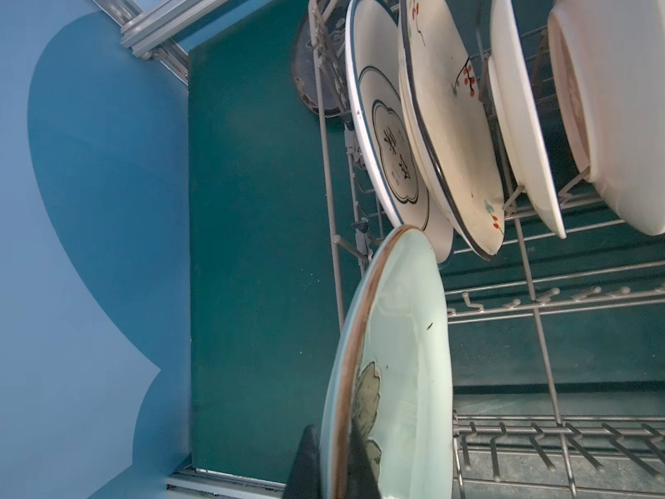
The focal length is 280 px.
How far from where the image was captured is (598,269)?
277 mm

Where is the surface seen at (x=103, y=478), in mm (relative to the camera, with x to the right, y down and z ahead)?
(-313, 289, 345)

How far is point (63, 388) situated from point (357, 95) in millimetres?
455

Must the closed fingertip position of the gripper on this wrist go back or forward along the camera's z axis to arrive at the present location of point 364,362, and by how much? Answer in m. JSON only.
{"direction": "forward", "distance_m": 0.030}

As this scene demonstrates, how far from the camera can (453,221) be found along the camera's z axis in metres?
0.196

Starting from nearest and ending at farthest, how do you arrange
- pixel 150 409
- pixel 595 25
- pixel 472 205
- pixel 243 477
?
pixel 595 25, pixel 472 205, pixel 243 477, pixel 150 409

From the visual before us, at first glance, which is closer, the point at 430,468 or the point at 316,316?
the point at 430,468

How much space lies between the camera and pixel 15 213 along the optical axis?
327 mm

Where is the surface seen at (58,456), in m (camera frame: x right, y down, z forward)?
(-0.334, 0.233, 0.308)

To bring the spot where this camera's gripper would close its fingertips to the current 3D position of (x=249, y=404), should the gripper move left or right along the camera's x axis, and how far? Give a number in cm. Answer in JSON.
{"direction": "left", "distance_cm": 11.9}

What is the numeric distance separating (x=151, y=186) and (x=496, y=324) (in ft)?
1.821

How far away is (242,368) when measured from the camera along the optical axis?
16.02 inches

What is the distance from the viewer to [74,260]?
367 millimetres

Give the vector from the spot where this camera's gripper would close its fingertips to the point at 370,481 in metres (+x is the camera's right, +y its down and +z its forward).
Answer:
(0.012, -0.011, -0.029)

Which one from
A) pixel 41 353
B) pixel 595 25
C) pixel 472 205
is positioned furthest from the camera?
pixel 41 353

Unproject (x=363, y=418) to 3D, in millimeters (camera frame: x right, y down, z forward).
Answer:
(14, 71, 119)

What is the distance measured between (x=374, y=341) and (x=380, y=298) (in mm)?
19

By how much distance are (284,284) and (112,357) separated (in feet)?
0.866

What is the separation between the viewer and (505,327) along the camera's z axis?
29.4 centimetres

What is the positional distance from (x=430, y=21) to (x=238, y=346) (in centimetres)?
41.2

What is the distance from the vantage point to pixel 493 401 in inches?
11.28

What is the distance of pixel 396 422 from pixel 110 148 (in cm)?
53.7

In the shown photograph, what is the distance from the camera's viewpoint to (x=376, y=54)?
196mm

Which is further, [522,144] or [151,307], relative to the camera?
[151,307]

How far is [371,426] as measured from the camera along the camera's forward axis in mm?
128

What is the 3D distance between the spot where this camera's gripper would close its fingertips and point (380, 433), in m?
0.062
